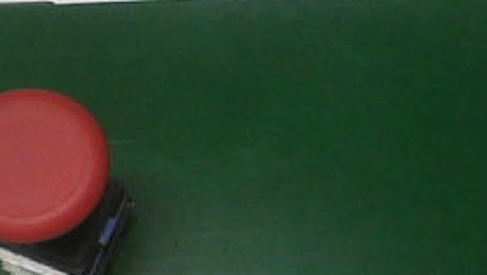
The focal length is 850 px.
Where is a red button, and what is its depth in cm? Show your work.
Position in the image: (28, 159)
Edge pixels: (26, 89), (26, 242)
Size in pixels = 242 - 89 = 153 px
True size: about 3.8 cm
Distance from the camera = focal length * true size / size in pixels = 850 * 3.8 / 153 = 21.1 cm
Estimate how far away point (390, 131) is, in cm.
29.4
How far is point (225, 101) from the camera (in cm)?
29.3
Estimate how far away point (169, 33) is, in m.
0.30
